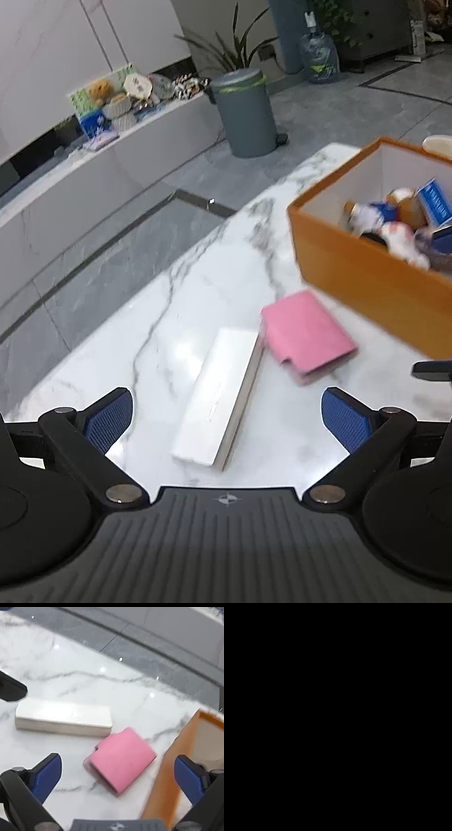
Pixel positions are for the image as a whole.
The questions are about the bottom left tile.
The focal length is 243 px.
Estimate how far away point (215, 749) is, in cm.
36.0
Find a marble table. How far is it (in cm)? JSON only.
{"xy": [65, 664], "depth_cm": 49.8}
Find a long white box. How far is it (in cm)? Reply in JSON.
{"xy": [63, 720], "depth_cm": 36.0}
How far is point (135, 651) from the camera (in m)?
1.391
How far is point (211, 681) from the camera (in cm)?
143.5
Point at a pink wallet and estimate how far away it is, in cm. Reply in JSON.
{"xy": [121, 761], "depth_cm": 34.3}
